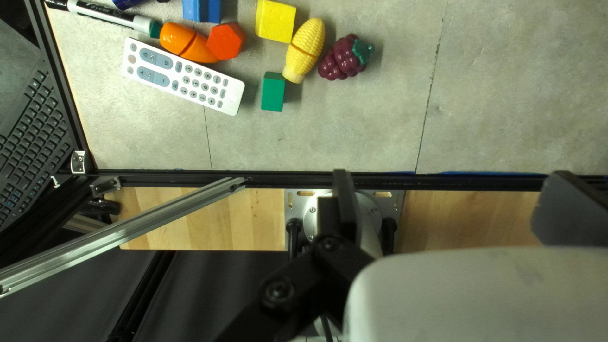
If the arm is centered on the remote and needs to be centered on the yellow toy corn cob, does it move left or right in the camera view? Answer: Right.
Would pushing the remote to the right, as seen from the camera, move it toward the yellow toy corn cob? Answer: Yes.
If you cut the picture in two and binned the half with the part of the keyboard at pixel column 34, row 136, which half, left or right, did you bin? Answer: Left.
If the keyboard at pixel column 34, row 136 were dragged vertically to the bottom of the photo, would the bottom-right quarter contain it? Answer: No.
